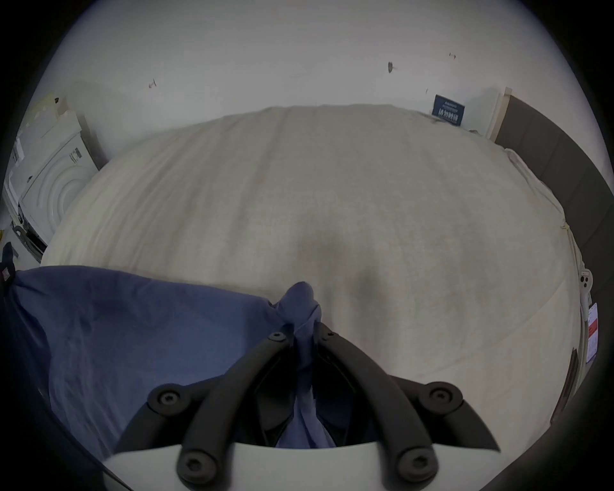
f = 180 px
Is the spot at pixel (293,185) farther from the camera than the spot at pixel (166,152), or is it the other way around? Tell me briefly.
Probably the spot at pixel (166,152).
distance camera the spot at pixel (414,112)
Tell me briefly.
Approximately 0.477 m.
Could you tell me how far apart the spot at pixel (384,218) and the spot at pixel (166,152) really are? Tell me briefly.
Straight line: 0.513 m.
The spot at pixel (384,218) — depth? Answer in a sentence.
That's 0.168 m.
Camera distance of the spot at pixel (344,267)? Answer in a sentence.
I'd say 0.140 m.
